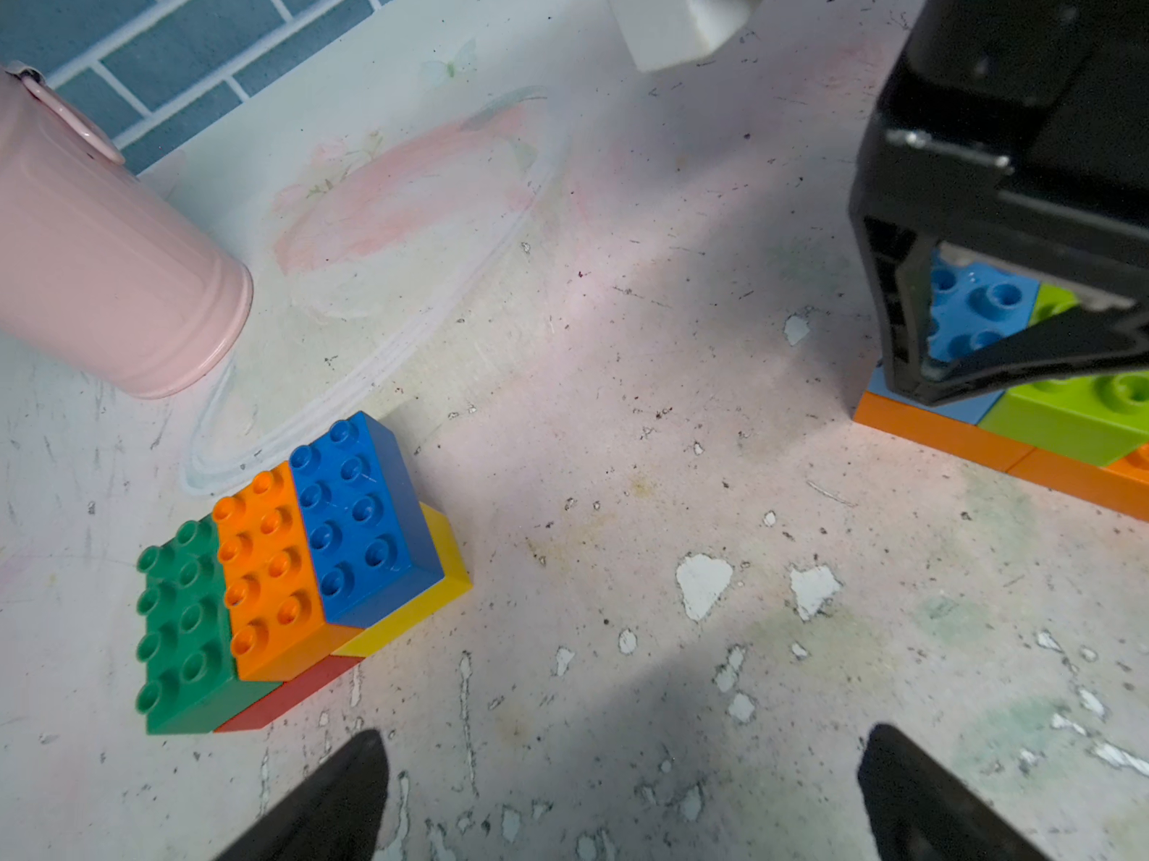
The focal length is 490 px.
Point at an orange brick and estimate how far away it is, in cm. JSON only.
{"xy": [285, 639], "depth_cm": 15.2}
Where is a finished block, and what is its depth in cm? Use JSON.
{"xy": [376, 563], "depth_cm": 15.3}
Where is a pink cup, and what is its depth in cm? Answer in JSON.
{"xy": [77, 265], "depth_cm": 21.0}
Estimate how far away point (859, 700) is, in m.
0.143
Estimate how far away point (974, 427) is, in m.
0.144
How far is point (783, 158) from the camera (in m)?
0.222
